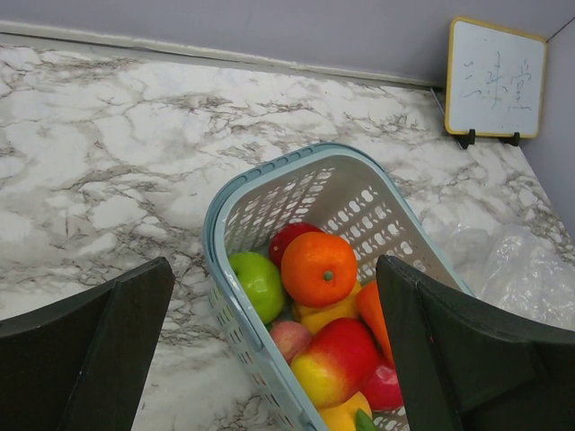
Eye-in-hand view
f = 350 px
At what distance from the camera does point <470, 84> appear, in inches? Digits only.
27
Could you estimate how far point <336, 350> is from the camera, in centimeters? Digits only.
30
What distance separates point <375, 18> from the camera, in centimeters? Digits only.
60
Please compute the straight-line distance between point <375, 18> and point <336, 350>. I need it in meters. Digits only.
0.56
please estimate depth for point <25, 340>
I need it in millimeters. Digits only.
67
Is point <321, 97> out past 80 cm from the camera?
No.
